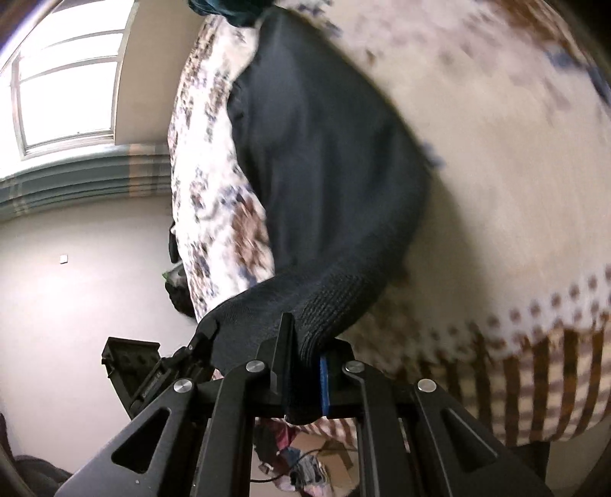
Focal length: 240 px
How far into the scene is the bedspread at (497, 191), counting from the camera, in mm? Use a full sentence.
The bedspread at (497, 191) lies at roughly 122 mm from the camera.
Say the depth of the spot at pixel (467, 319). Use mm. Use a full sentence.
From the viewpoint of this photo, the spot at pixel (467, 319) is 151 mm away.
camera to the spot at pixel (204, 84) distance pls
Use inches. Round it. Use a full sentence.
The range from the camera to the spot at pixel (204, 84) is 27 in.
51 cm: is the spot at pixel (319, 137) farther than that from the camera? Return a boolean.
False
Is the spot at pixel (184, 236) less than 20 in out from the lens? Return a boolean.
False
